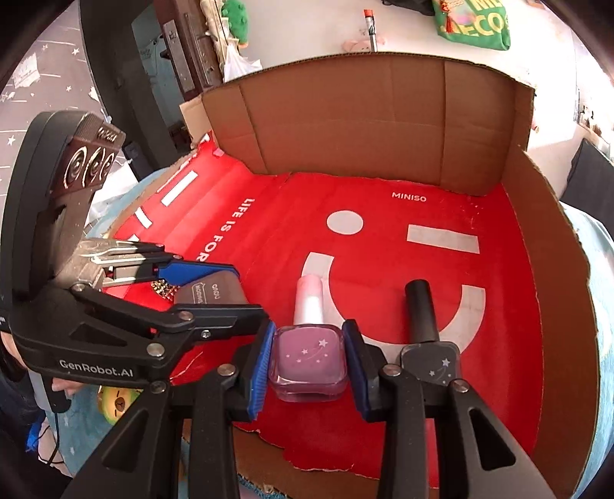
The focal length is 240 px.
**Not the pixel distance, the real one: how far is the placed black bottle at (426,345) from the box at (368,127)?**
I'd say 196 mm.

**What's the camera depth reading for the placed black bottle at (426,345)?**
About 103 mm from the camera.

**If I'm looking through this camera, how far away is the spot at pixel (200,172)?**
That's 256 mm.

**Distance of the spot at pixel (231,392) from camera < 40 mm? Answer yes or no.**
No.

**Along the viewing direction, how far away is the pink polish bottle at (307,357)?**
About 101 mm.

